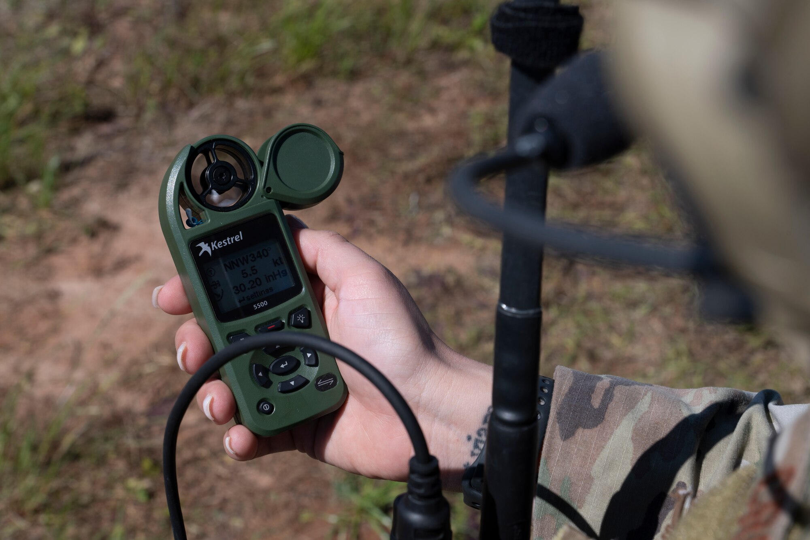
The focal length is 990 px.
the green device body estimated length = 12.0 cm
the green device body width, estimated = 4.9 cm
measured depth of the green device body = 40.9 cm
